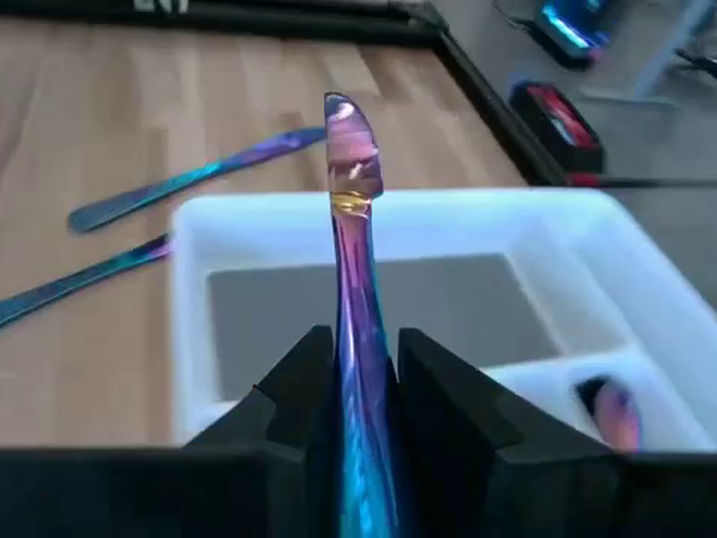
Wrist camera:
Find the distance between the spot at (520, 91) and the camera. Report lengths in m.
2.019m
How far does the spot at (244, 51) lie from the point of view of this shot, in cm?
47.3cm
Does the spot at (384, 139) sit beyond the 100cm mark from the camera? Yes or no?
no
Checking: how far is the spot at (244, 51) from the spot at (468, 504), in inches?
19.4in
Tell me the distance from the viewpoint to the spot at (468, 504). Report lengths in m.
0.067m
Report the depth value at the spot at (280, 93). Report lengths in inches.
17.4in
